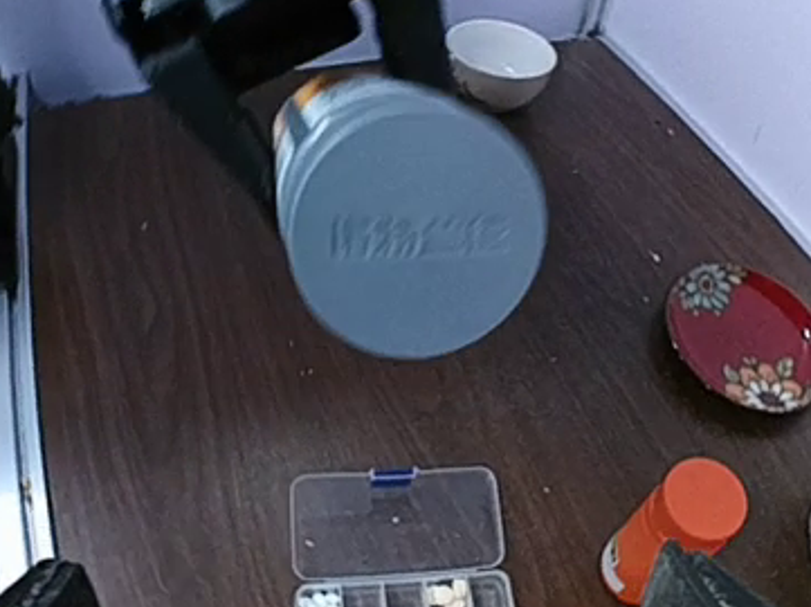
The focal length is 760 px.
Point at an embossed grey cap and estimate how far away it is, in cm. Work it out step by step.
Position in the image: (409, 198)
Edge pixels: (412, 86), (412, 358)
Apparent span = 358 - 86 = 272 px
Actual span ~ 5.6 cm
Depth = focal length * actual span / apparent span = 760 * 5.6 / 272 = 15.6 cm
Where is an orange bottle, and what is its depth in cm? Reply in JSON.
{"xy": [695, 509], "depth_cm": 35.5}
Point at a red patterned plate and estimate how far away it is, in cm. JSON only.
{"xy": [744, 333], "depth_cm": 57.8}
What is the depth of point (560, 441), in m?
0.505
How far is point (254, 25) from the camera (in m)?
0.221
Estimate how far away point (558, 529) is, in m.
0.454
